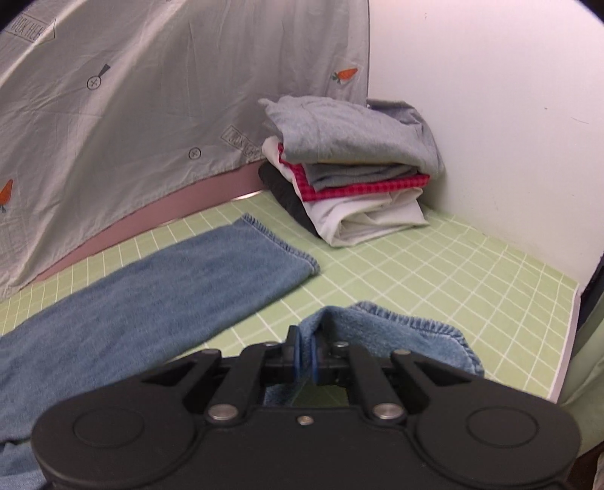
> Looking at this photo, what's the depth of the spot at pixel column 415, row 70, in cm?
48.8 cm
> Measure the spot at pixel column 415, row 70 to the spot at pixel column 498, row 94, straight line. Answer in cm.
19.3 cm
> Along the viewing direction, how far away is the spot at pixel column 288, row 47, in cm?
52.4 cm
